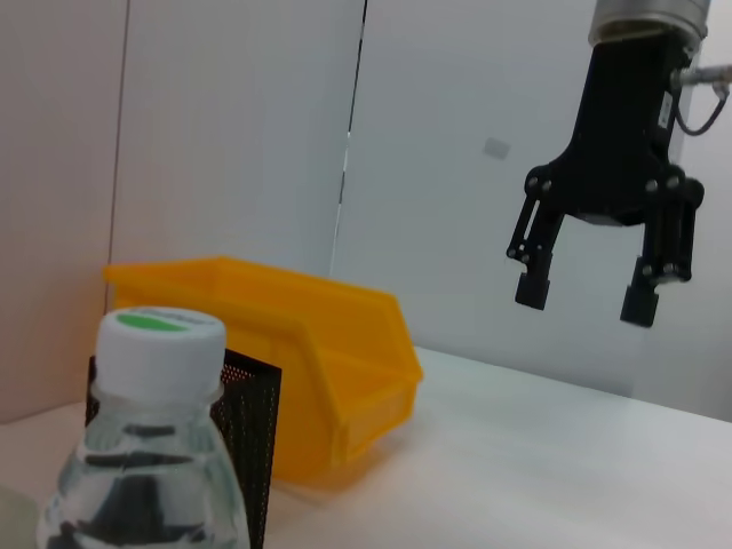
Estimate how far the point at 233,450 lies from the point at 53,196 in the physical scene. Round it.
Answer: 27 centimeters.
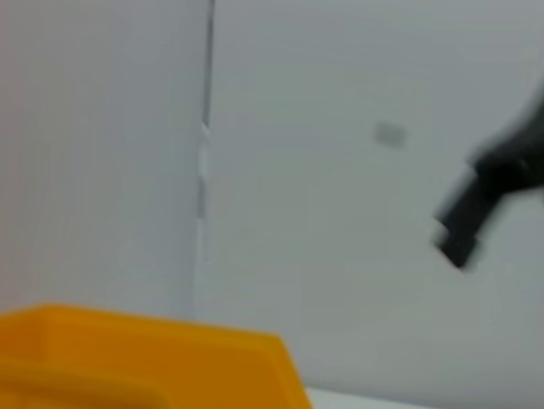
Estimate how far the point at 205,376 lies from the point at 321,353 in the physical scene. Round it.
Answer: 33 centimeters.
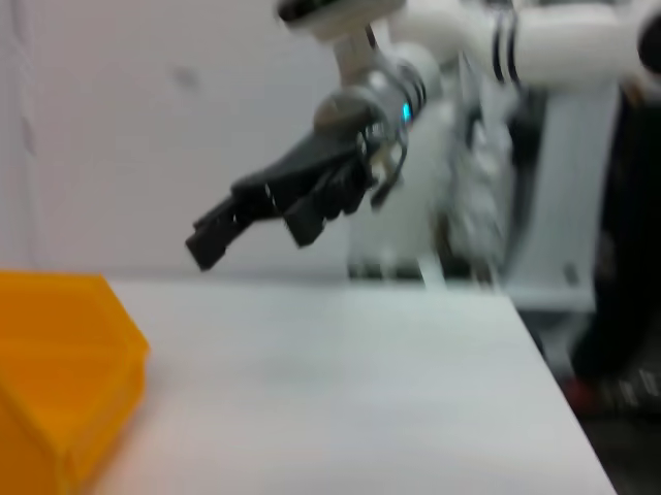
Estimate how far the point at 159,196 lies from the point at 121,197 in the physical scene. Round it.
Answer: 5 centimeters.
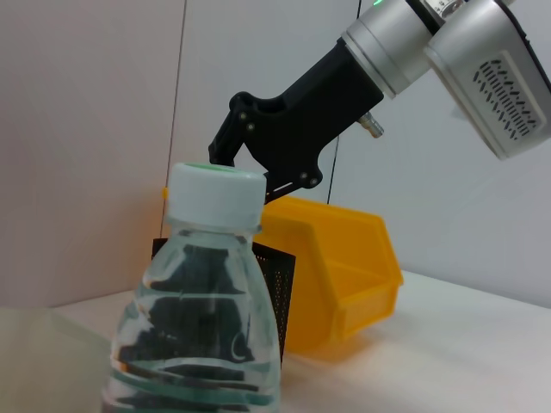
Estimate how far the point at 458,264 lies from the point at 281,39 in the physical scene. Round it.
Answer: 43 centimeters.
